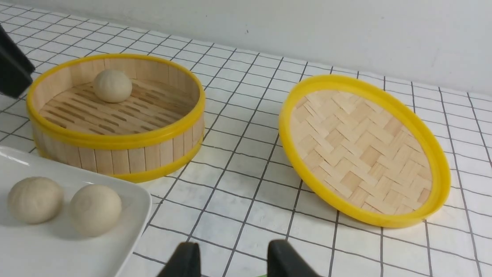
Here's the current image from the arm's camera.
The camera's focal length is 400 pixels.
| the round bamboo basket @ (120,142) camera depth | 44.0 centimetres |
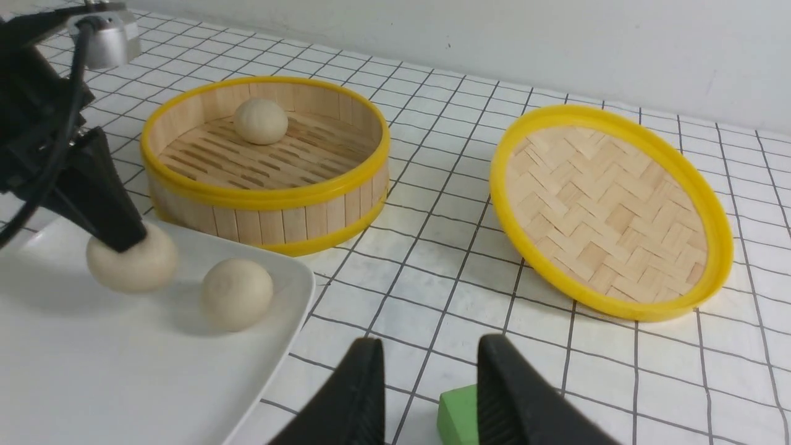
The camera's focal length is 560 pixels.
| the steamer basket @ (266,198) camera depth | 44.0 centimetres |
